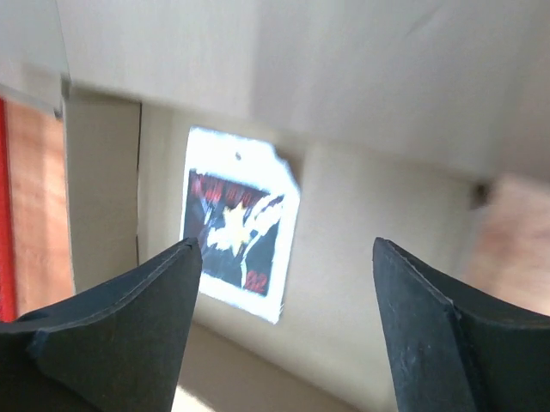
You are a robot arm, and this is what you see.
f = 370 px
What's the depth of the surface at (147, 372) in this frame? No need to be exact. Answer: Roughly 10 cm.
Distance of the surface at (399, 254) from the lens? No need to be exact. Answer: Roughly 13 cm.
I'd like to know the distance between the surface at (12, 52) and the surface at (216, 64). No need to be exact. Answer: Roughly 18 cm.
